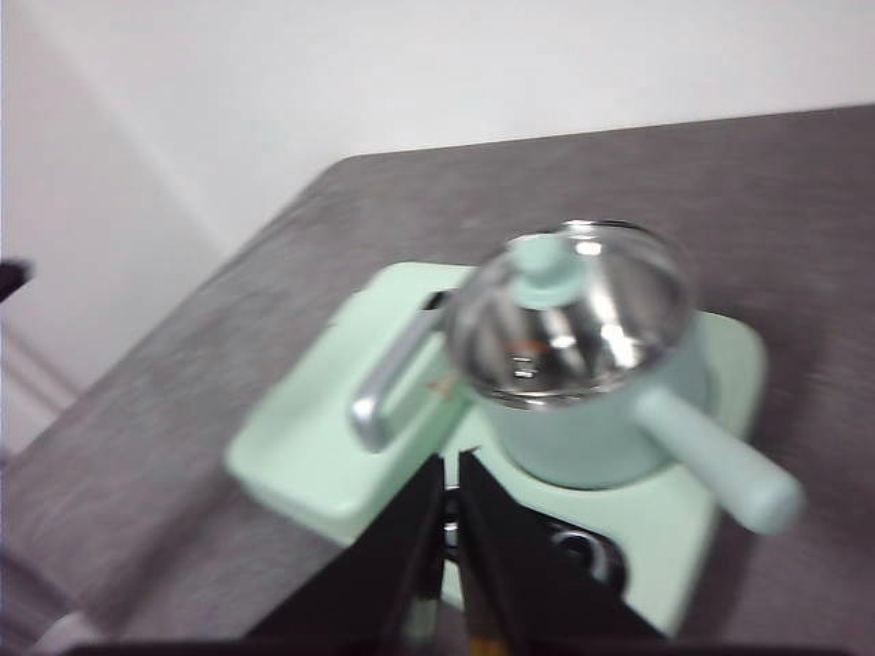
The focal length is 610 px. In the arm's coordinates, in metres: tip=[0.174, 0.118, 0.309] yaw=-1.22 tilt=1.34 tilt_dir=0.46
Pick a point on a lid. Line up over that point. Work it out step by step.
Lid: at (574, 312)
Going straight down, the gripper lands: below the image
Gap right in the image ≈ 0.023 m
Gap up in the image ≈ 0.224 m
Image right, in the arm's axes = (cos(yaw), sin(yaw)) = (cos(-1.22), sin(-1.22)) = (0.344, -0.939)
Image up, in the arm's axes = (-sin(yaw), cos(yaw)) = (0.939, 0.344)
Move = gap right × image right + gap up × image up = 0.023 × (0.344, -0.939) + 0.224 × (0.939, 0.344) = (0.218, 0.055) m
Target = tip + move = (0.174, 0.118) + (0.218, 0.055) = (0.392, 0.173) m
Length of the move = √(0.218² + 0.055²) = 0.225 m
Lined up before the move (within 0.02 m)? 0.225 ≥ 0.02, so no
